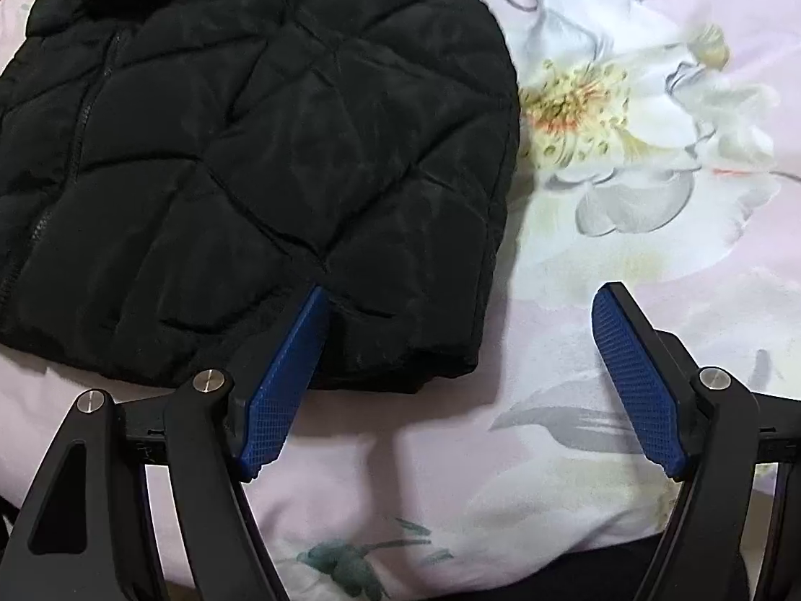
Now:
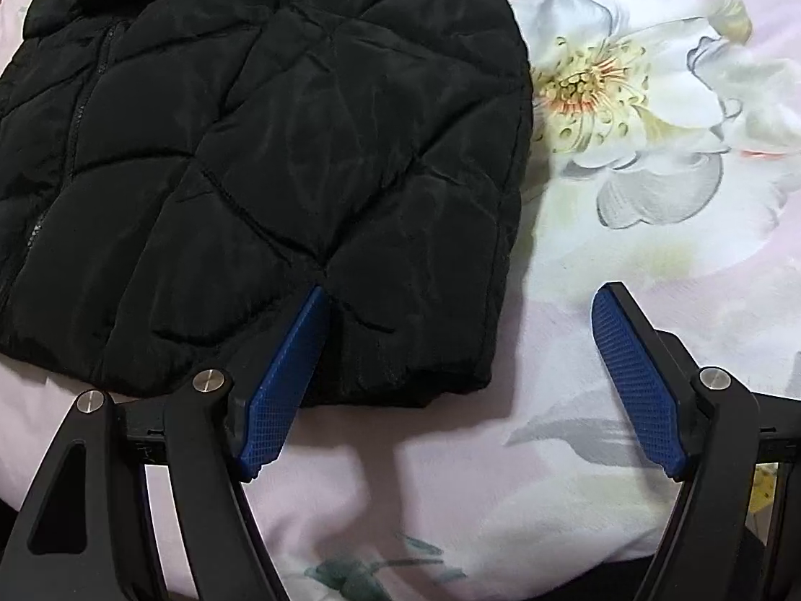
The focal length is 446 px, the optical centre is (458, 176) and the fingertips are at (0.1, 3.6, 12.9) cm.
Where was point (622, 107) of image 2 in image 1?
[603, 128]
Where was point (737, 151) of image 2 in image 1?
[709, 169]
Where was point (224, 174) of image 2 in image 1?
[230, 178]
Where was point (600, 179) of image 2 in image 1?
[580, 192]
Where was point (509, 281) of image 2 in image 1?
[494, 280]
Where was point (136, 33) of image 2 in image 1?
[143, 39]
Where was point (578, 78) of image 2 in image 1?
[563, 99]
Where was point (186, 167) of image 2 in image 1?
[193, 170]
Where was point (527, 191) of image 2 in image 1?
[512, 202]
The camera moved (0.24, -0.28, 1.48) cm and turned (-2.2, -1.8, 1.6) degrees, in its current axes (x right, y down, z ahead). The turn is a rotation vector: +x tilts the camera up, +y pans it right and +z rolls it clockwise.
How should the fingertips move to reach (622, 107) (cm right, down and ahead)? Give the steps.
In image 1: (603, 128)
Lens distortion: small
Without the rotation = (603, 128) rotated by (2.2, 1.8, -1.6) degrees = (618, 106)
Shift in x = 618 - 622 = -4 px, too small to triangulate
Depth by eye ≈ 18.9 cm
Right of the camera ≈ 7.3 cm
Down from the camera ≈ -3.1 cm
From the fingertips = (right, down, depth) - fingertips = (7.3, -3.1, 18.9) - (0.1, 3.6, 12.9) = (7.2, -6.7, 6.0) cm
Between the fingers? no
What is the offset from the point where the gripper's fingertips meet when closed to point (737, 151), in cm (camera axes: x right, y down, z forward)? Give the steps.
In image 1: (709, 169)
Lens distortion: too large to triangulate
Depth by eye ≈ 14.7 cm
Right of the camera ≈ 10.7 cm
Down from the camera ≈ -0.9 cm
From the fingertips = (right, down, depth) - fingertips = (10.7, -0.9, 14.7) - (0.1, 3.6, 12.9) = (10.6, -4.5, 1.8) cm
Between the fingers? no
